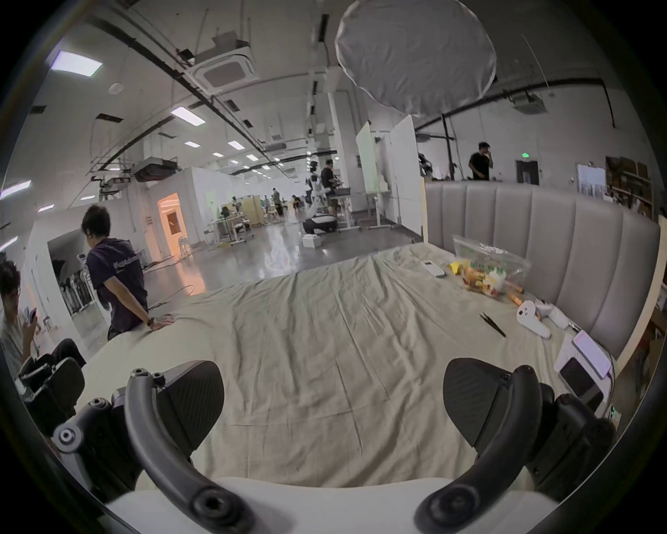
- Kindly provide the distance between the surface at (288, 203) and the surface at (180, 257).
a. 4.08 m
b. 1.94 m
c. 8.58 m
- a
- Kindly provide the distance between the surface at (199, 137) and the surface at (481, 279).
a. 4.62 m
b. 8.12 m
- b
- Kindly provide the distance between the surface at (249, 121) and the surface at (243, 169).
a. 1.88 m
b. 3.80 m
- a
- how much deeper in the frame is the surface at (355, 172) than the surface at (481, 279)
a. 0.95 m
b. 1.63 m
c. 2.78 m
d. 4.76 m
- d
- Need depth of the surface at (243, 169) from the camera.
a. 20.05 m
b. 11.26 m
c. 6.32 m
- c
